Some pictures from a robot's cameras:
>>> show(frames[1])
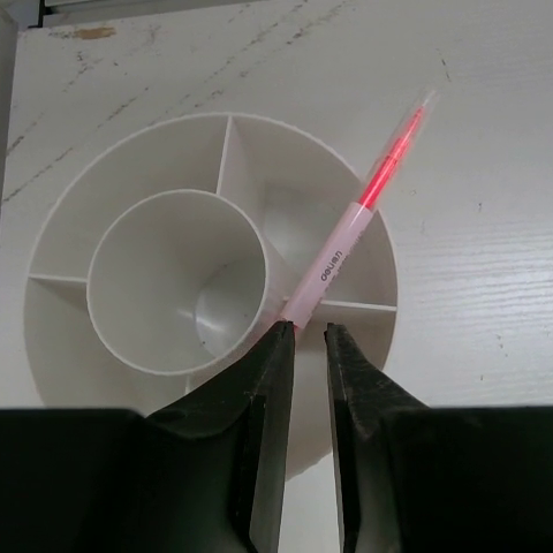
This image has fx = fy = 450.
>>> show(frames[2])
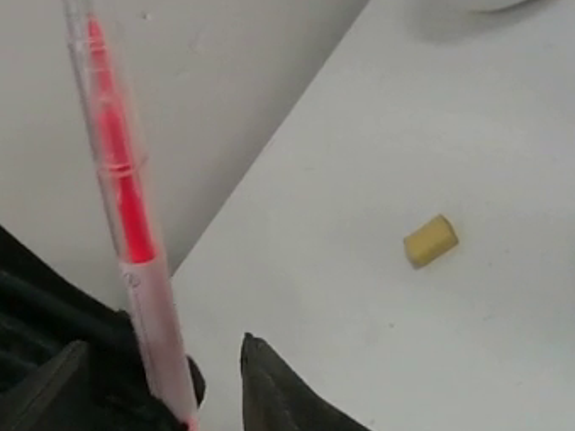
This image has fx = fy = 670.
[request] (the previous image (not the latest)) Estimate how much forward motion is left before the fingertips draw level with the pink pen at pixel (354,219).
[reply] Roughly 4.3 centimetres.
